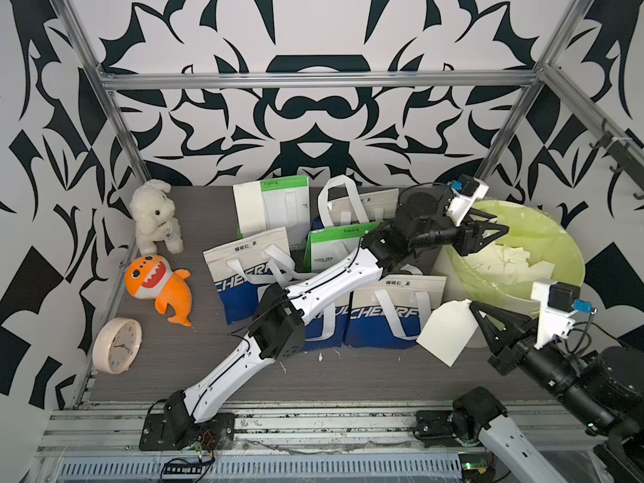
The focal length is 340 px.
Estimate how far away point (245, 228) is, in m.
0.931
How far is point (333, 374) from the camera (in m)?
0.840
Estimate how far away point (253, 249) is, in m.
0.795
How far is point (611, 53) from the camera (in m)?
0.757
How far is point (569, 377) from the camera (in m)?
0.440
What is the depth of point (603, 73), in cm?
77.0
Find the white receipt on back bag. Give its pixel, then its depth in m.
(248, 197), 0.901 m
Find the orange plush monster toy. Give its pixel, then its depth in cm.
(147, 277), 90.4 cm
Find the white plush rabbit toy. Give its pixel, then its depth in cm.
(151, 209), 92.5 cm
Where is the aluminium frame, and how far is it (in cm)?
(542, 75), 92.6 cm
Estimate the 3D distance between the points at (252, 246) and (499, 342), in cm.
50.9
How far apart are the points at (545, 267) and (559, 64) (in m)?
0.545
